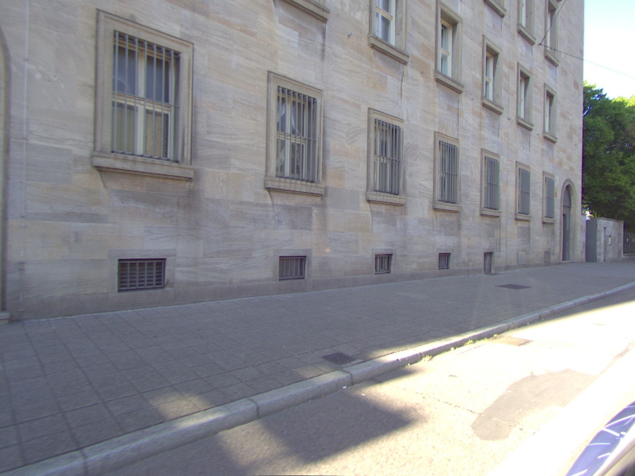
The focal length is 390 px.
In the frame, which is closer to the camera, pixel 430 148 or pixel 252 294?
pixel 252 294

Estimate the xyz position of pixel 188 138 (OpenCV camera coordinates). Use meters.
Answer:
(-2.37, -1.76, 7.08)

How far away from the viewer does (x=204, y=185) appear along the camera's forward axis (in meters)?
7.35

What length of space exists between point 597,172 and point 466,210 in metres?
28.2

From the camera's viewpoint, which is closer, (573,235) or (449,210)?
(449,210)

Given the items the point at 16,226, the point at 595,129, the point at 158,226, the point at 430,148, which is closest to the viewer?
the point at 16,226

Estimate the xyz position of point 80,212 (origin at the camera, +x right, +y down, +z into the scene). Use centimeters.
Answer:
(-367, -39, 592)

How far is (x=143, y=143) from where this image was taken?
685cm

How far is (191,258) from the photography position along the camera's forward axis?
23.6 ft

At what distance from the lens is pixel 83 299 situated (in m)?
5.95

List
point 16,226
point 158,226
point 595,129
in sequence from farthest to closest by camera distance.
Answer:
point 595,129 → point 158,226 → point 16,226

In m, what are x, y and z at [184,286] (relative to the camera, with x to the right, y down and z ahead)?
(-2.44, 0.87, 7.10)

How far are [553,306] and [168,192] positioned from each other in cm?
831

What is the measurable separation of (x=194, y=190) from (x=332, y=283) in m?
4.14

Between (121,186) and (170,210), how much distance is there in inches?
35.7

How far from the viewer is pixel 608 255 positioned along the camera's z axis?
97.2 ft

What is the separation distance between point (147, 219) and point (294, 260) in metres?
3.53

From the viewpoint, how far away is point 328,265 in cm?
965

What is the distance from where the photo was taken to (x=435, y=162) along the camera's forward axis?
1297 cm

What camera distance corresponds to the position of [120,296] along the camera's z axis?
6.35 metres

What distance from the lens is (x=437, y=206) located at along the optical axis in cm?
1295

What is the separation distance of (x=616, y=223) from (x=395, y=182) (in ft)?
93.9

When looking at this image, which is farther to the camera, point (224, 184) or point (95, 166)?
point (224, 184)
